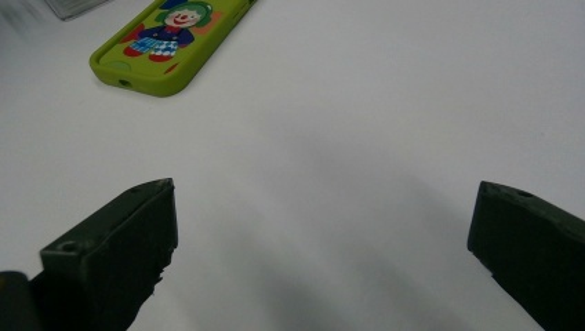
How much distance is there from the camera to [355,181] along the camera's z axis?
0.491 ft

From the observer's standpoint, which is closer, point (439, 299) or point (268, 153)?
point (439, 299)

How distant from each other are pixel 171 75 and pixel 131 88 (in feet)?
0.11

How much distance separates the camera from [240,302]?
0.405 ft

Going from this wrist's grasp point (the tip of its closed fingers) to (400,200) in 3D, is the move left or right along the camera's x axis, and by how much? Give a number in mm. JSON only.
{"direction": "right", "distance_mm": 42}

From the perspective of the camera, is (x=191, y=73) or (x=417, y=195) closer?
(x=417, y=195)

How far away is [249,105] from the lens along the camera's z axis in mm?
187

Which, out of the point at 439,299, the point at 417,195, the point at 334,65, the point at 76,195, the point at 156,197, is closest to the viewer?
the point at 156,197

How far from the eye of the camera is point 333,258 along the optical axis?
0.13 meters

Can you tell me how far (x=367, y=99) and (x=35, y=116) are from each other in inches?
8.78

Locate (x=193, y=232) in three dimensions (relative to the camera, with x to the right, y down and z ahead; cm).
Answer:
(-4.7, 3.2, 14.3)

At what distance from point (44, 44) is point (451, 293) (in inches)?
13.50

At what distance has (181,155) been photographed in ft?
0.56

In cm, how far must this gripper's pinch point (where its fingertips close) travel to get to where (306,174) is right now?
4.3

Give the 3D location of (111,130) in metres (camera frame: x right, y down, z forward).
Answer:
(-0.115, -0.022, 0.188)

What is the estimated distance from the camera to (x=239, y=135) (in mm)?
175

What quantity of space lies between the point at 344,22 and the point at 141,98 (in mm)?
157

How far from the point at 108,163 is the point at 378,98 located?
0.16 metres

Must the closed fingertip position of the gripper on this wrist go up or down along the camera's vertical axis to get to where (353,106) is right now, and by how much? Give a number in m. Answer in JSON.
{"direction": "up", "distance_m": 0.041}

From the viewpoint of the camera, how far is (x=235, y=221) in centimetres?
14.4

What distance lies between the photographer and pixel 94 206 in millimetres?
158

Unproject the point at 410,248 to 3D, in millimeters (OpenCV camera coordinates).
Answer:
(51, 36, 128)

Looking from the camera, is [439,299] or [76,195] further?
[76,195]

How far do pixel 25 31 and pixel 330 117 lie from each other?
0.973 feet

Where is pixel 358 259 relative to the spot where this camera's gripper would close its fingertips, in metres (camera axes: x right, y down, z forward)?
(0.019, 0.034, 0.016)

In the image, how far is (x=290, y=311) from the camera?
0.393ft

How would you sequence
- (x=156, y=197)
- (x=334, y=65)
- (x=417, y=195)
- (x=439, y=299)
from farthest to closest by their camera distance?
(x=334, y=65), (x=417, y=195), (x=439, y=299), (x=156, y=197)
